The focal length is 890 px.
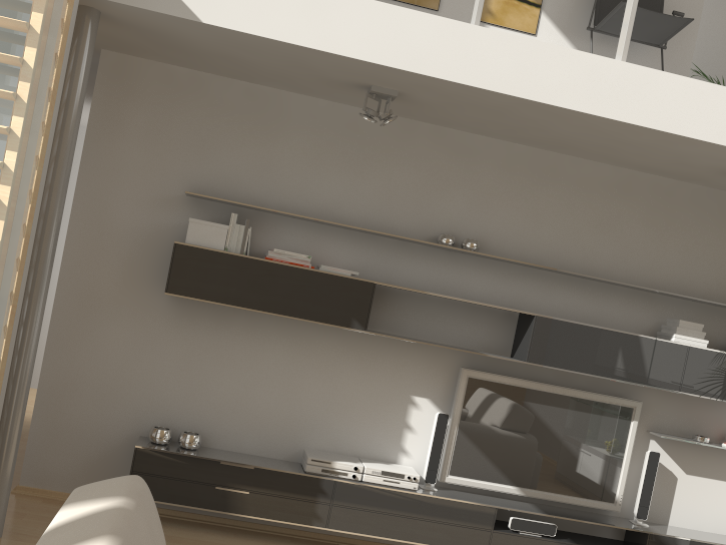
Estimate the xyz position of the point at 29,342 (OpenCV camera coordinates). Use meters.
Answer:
(-1.67, 0.35, 4.38)

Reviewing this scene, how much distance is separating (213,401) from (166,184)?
4.42ft

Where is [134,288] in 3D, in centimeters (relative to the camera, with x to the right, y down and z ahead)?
(-138, 9, 534)

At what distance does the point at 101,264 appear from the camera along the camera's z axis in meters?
5.31

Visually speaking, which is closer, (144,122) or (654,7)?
(144,122)

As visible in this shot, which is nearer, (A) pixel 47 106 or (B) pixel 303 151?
(A) pixel 47 106

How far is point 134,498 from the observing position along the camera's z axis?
2577 millimetres

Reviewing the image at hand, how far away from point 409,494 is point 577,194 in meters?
2.19

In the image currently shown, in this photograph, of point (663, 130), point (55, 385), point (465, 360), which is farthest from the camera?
point (465, 360)

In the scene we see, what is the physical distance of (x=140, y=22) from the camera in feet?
14.9

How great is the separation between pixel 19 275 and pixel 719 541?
4538 mm

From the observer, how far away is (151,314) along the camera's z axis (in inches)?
211

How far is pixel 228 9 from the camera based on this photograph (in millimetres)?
4339

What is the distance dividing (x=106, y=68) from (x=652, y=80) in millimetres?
3093

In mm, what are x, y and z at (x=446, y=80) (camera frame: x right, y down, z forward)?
(416, -960, 4522)

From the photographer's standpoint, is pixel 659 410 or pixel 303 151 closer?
pixel 303 151

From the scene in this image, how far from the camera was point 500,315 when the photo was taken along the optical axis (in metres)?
5.70

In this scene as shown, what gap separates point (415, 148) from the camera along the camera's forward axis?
5606 mm

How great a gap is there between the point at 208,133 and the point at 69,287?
4.09 feet

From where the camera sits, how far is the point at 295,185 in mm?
5490

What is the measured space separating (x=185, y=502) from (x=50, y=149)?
7.11 ft

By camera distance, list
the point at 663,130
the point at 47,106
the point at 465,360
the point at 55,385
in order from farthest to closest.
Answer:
the point at 465,360
the point at 55,385
the point at 663,130
the point at 47,106

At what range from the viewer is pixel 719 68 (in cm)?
710
